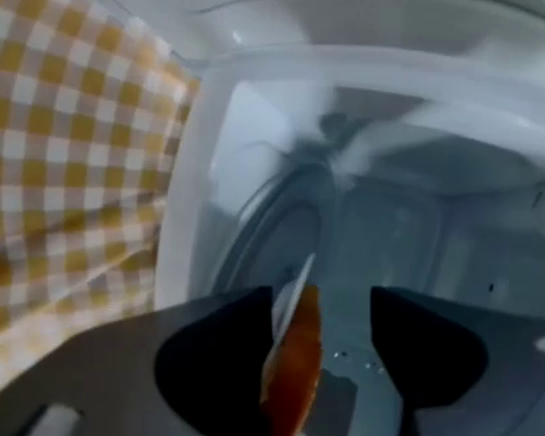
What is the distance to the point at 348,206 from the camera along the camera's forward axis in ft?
0.94

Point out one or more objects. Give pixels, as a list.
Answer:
- food [295, 372]

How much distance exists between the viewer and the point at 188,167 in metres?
0.10

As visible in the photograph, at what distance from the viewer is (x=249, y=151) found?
4.36 inches

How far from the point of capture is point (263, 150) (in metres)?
0.12

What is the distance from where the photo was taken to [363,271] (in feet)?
0.93
